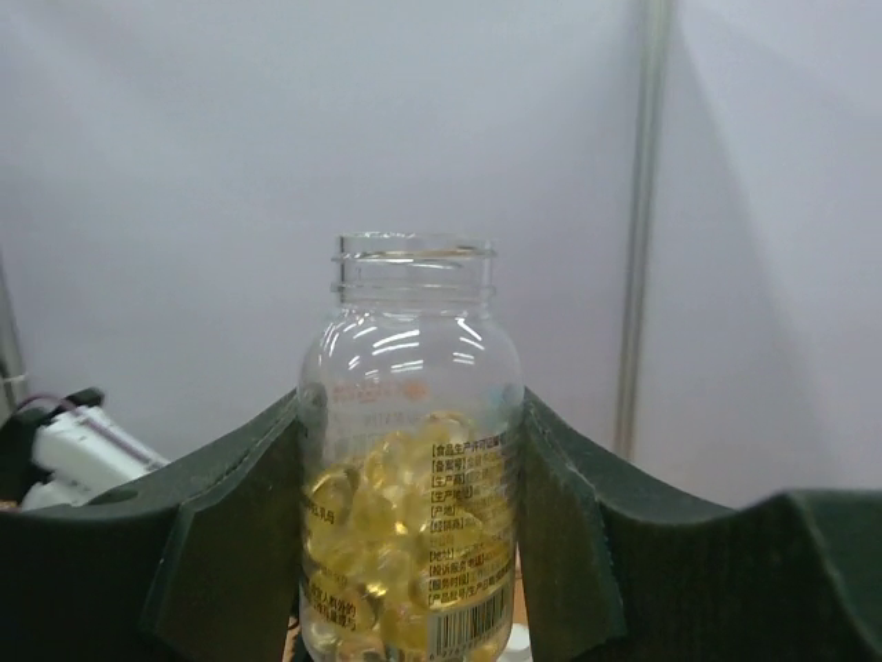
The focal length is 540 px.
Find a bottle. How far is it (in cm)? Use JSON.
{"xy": [411, 389], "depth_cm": 10.2}
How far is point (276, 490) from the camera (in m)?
0.102
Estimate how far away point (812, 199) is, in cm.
66.6
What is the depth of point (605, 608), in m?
0.063
